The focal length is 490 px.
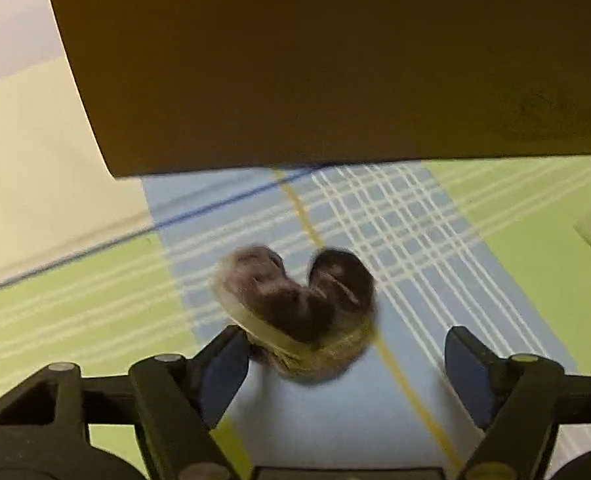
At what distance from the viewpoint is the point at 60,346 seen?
0.640ft

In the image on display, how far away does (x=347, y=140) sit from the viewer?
23.5cm

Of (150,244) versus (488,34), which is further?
(150,244)

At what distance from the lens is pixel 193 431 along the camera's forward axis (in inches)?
2.97

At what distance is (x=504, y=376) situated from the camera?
0.10 m

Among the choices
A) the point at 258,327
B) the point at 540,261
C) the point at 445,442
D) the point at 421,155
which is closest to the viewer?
the point at 258,327

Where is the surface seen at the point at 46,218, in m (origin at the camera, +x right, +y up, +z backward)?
(-0.130, 0.010, -0.230)

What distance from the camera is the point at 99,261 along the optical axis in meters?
0.22

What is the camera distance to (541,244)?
0.740 feet

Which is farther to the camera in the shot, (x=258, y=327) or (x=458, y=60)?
(x=458, y=60)

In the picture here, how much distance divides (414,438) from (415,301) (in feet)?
0.20

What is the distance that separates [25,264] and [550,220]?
26.9cm

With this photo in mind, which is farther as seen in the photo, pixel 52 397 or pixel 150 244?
pixel 150 244

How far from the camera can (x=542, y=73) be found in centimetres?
20.1

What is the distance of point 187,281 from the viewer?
0.21 metres

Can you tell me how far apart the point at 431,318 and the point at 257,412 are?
0.08 meters

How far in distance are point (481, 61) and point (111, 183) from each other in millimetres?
191

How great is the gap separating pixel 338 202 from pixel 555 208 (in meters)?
0.12

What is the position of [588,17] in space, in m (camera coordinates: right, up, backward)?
(0.128, 0.099, -0.172)

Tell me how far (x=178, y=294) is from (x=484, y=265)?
141 mm

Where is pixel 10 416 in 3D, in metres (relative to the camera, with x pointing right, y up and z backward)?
(-0.055, -0.034, -0.078)

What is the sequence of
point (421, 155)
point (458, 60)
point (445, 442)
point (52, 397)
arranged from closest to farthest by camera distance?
point (52, 397) < point (445, 442) < point (458, 60) < point (421, 155)

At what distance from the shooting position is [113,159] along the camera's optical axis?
9.04 inches
